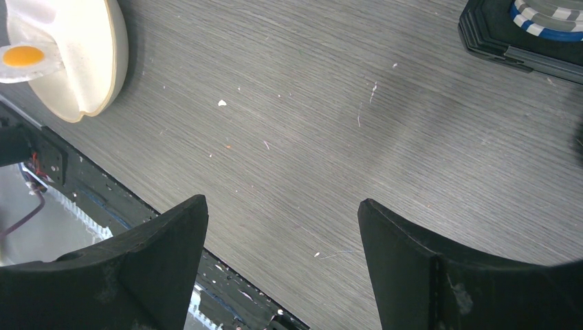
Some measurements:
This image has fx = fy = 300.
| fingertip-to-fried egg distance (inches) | 15.4 |
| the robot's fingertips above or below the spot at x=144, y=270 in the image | above |
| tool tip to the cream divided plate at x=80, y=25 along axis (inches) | 10.1 |
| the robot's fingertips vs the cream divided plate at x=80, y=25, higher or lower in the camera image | lower |
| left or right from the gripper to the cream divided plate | left |
